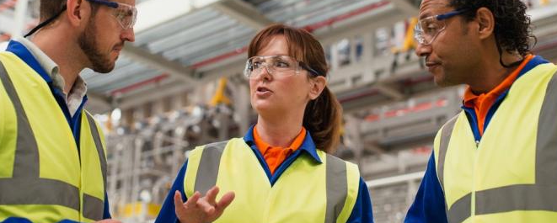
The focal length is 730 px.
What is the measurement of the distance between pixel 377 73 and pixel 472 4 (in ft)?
18.3

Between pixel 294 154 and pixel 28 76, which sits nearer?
pixel 28 76

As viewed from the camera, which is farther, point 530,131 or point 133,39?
point 133,39

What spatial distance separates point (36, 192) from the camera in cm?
199

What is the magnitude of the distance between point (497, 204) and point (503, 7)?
716 millimetres

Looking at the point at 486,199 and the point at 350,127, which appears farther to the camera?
the point at 350,127

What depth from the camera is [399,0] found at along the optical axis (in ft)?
20.0

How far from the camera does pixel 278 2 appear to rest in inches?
260

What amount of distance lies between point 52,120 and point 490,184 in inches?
51.4

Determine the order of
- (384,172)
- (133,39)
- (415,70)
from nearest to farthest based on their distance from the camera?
(133,39) < (415,70) < (384,172)

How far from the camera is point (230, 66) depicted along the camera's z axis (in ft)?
25.3

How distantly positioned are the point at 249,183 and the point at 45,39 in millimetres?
892

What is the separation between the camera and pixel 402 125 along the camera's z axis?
10321mm

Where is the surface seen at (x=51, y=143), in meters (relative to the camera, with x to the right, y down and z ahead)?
(-0.65, 0.09, 2.08)

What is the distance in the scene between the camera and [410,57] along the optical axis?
7598mm

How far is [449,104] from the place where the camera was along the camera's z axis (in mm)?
9112

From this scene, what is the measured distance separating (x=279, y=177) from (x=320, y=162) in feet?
0.63

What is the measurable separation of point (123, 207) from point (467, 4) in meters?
8.74

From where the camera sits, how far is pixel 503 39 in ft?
8.02

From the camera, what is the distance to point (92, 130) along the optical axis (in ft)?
7.99

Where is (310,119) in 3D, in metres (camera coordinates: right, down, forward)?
(0.14, 0.03, 3.16)

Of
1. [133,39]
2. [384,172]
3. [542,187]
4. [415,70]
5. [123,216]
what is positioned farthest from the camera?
[384,172]

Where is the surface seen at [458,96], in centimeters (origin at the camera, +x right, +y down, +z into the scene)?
(229, -19, 919)
